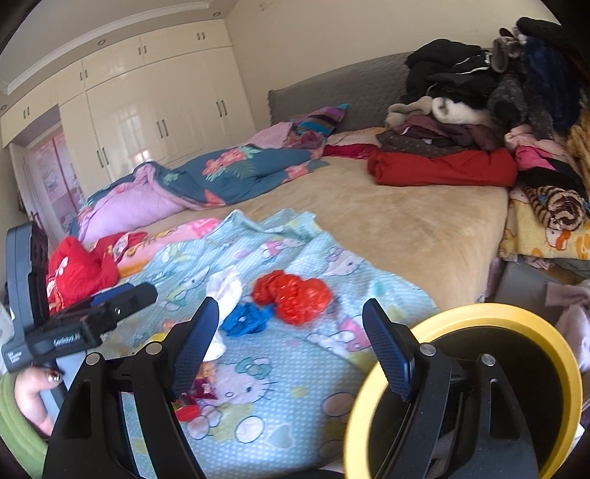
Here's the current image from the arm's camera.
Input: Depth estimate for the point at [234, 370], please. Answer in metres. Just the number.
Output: 0.247
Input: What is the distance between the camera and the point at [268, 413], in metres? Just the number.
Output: 0.192
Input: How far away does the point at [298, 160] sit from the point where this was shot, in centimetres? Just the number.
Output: 108.7
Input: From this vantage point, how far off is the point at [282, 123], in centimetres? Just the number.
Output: 147.0
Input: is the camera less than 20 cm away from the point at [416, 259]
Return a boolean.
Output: false
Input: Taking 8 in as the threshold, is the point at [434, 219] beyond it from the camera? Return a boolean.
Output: true
